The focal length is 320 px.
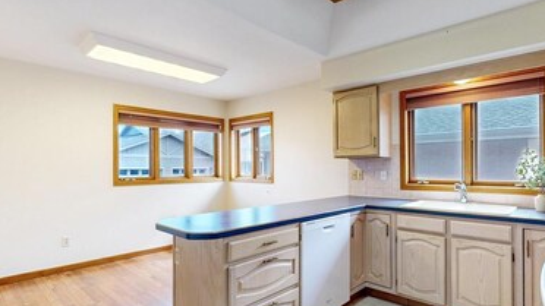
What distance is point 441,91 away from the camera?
2709 mm

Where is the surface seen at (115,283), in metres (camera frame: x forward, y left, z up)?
(3.43, 1.48, -1.30)

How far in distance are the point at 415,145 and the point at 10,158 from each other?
13.0 feet

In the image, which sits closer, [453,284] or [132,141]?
[453,284]

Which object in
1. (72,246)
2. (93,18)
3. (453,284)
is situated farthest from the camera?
(72,246)

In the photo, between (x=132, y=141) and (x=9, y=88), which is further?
(x=132, y=141)

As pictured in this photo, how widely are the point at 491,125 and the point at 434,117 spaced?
509 millimetres

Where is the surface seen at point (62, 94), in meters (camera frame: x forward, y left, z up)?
(3.92, 2.16, 0.61)

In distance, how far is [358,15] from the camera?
2.64 metres

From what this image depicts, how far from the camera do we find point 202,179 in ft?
16.7

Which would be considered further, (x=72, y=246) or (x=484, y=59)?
(x=72, y=246)

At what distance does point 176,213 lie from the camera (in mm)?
4730

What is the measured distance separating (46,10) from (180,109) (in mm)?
2332

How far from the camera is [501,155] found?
7.87ft

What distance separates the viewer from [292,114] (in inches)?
166

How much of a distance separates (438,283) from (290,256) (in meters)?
1.17

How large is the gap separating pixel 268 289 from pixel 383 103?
2.00 meters

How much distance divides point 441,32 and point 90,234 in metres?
4.17

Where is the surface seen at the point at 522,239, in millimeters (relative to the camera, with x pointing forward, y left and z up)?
(1803, -1625, -559)

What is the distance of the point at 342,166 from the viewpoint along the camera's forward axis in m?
3.56

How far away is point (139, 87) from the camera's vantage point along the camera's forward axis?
4442 mm

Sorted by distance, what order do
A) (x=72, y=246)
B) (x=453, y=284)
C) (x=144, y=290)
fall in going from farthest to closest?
(x=72, y=246)
(x=144, y=290)
(x=453, y=284)

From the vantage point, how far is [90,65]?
373 cm
